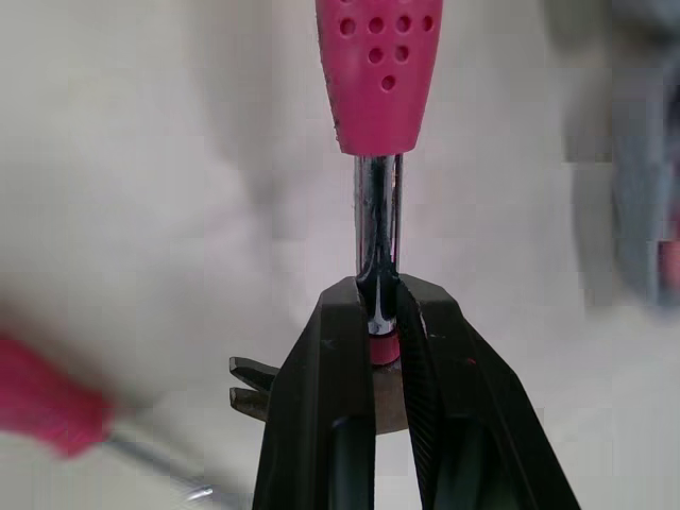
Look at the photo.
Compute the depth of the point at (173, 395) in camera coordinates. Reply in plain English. The depth is 14.2 centimeters.
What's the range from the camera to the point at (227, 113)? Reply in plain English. Looks like 10.9 centimeters.
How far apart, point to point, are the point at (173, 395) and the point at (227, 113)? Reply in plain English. I'd say 9.6 centimeters.
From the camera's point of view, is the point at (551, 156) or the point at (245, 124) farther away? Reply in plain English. It's the point at (551, 156).
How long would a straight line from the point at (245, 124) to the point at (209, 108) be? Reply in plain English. approx 1.0 centimeters
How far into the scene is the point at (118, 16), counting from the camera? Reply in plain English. Depth: 9.3 centimeters.
